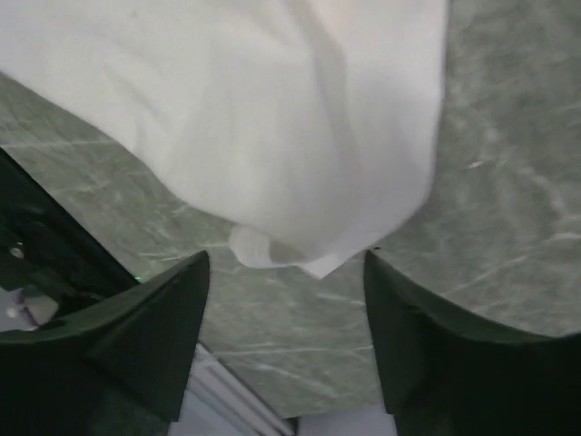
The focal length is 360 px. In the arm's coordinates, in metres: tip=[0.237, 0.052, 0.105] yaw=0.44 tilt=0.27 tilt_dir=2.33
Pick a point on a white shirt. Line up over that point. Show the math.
White shirt: at (273, 119)
Where the gripper would land: (303, 159)
Error right in the image ≈ -0.018 m
Error up in the image ≈ 0.026 m
Image right, in the arm's axes = (cos(yaw), sin(yaw)) = (cos(0.44), sin(0.44)) = (0.905, 0.426)
Image up, in the arm's axes = (-sin(yaw), cos(yaw)) = (-0.426, 0.905)
Move = error right · image right + error up · image up = -0.018 · (0.905, 0.426) + 0.026 · (-0.426, 0.905) = (-0.027, 0.016) m
New position = tip + move = (0.237, 0.052) + (-0.027, 0.016) = (0.210, 0.068) m
Length of the move = √((-0.027)² + 0.016²) = 0.031 m
Already lined up (within 0.02 m)? 0.031 ≥ 0.02, so no
